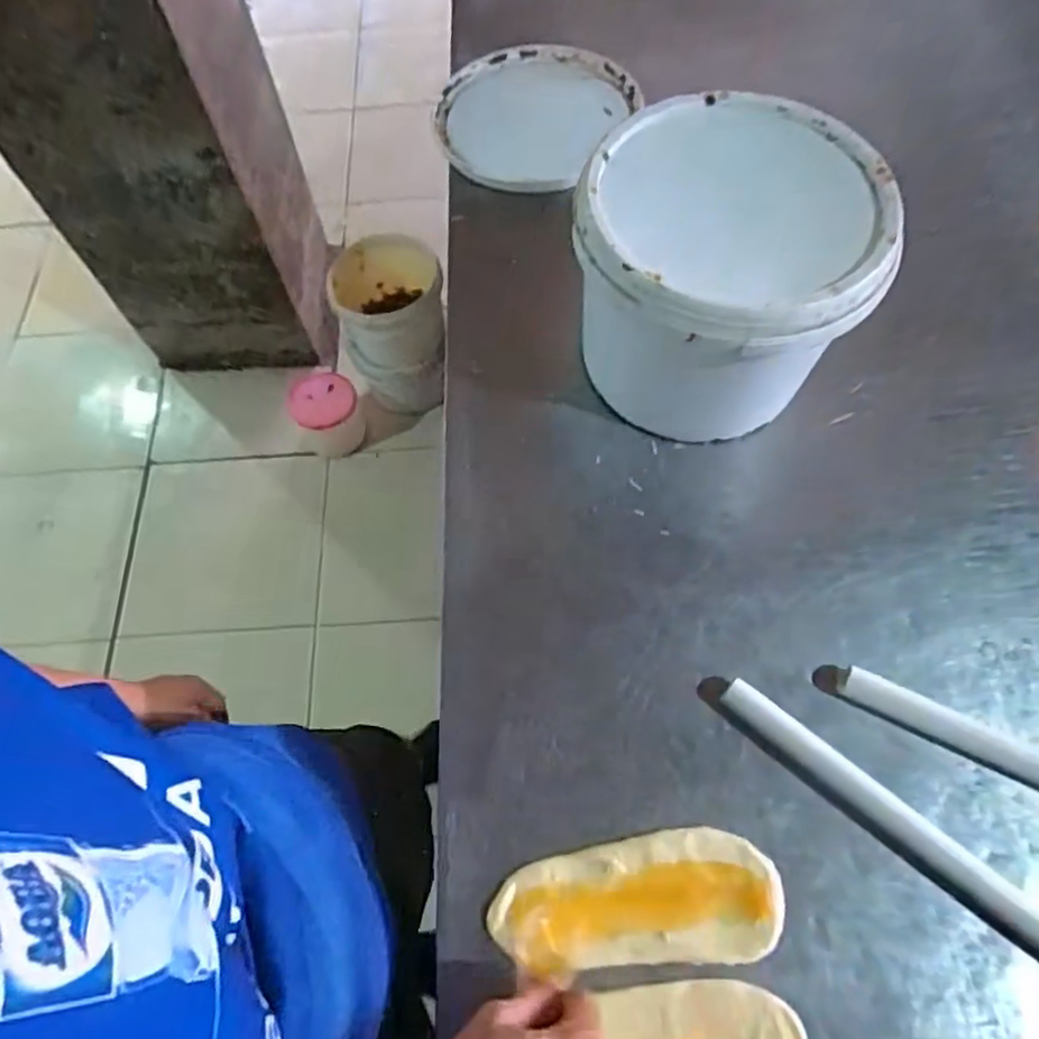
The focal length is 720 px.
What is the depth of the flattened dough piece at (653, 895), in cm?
45.7
